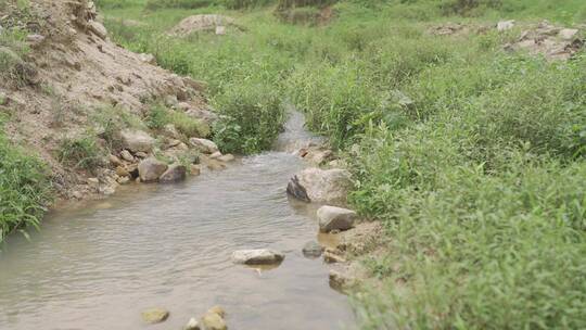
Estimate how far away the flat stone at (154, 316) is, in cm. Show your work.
Endpoints: (142, 315), (169, 315)
Physical size ≈ 20.9 cm
Size in the image = 169 - 142 = 27 px
Focal length ≈ 620 px
Distance = focal length * physical size / size in the image = 620 * 20.9 / 27 = 479.9 cm
